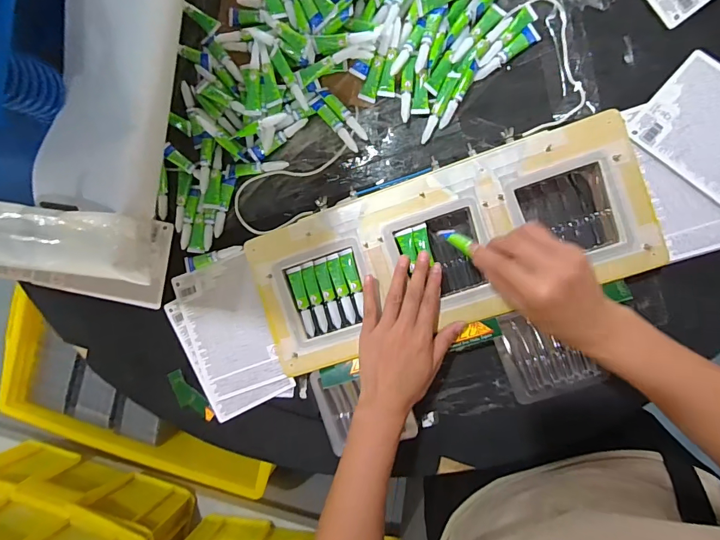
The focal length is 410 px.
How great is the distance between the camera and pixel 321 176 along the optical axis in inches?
19.86

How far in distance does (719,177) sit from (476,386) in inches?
13.20

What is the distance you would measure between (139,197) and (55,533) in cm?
55.2

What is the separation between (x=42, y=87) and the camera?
1.152 ft

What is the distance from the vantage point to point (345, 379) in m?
0.469

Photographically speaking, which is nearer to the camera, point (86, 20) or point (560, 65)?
point (86, 20)

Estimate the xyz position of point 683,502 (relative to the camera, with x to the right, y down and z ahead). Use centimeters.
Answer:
(31.3, 22.5, 39.5)

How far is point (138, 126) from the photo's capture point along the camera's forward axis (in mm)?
369

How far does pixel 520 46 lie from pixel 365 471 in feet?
1.575

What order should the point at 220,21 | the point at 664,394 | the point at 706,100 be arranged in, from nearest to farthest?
the point at 664,394, the point at 706,100, the point at 220,21

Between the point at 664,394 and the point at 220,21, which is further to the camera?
the point at 220,21

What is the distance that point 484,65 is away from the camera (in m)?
0.459

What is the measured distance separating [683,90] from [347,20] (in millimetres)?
367

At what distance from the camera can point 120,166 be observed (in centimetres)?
36.5

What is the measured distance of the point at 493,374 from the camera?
47.8 cm

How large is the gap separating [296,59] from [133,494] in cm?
74.8

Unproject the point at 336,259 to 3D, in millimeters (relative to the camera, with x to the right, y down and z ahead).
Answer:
(-27, -11, 466)

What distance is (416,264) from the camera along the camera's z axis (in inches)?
17.45

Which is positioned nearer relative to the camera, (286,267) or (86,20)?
(86,20)

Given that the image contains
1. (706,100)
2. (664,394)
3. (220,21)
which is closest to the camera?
(664,394)

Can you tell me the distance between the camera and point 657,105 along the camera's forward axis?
0.437 m

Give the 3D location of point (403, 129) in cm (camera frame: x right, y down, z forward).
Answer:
(5.1, -16.5, 48.3)

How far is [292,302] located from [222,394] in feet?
0.529
